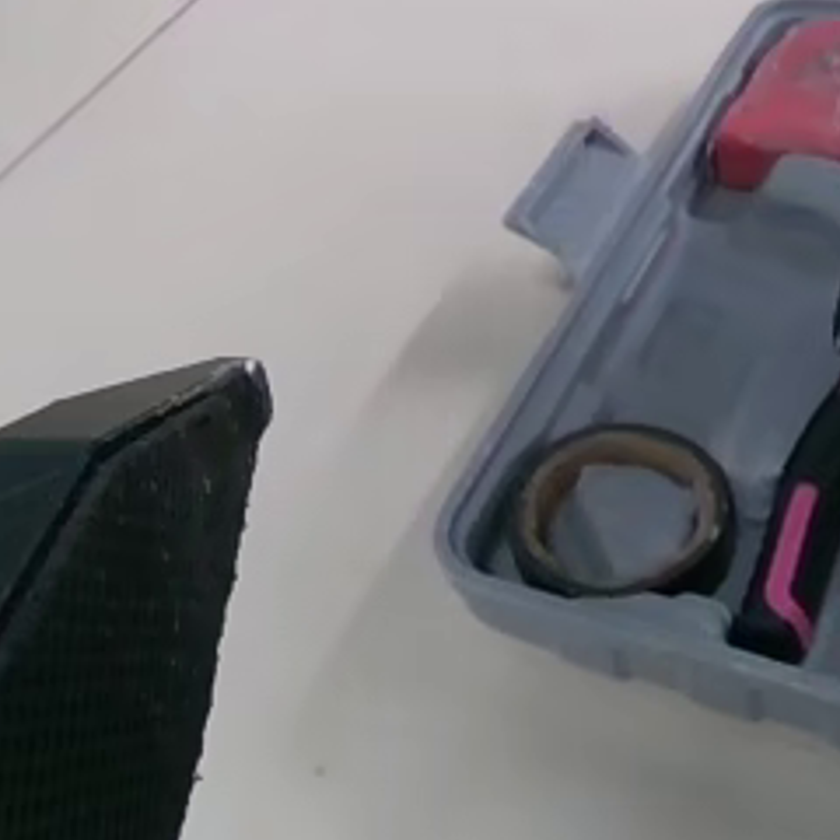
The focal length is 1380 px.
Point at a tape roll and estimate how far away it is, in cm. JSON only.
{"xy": [666, 456], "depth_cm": 26.9}
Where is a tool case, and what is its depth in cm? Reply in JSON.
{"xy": [698, 327], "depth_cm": 29.7}
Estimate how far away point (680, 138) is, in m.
0.327
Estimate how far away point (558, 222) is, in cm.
30.6
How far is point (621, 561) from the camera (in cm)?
25.7
